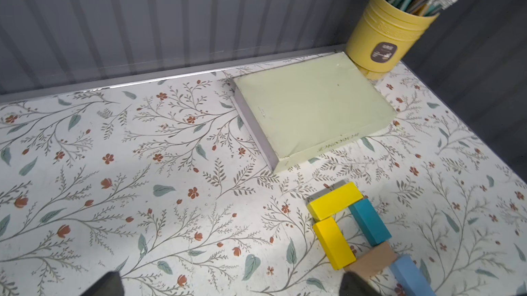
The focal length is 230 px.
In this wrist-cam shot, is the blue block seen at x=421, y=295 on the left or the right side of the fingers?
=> Right for the blue block seen at x=421, y=295.
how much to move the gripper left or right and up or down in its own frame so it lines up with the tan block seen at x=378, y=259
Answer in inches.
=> The gripper should go 8.1in right and 7.0in down.
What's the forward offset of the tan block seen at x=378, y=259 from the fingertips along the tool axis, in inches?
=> 6.2in more.
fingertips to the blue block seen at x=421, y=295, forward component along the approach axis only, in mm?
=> Close to 124mm.
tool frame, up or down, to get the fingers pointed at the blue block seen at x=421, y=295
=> It's down.
